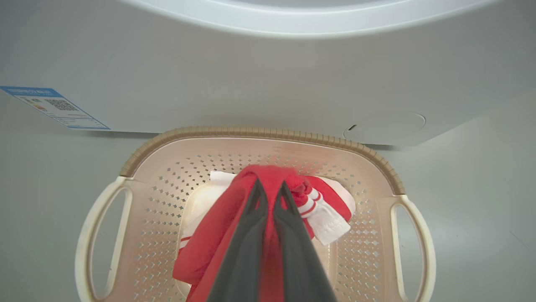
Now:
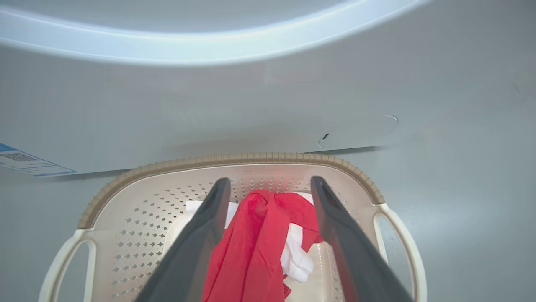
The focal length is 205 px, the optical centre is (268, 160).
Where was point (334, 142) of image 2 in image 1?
[357, 135]
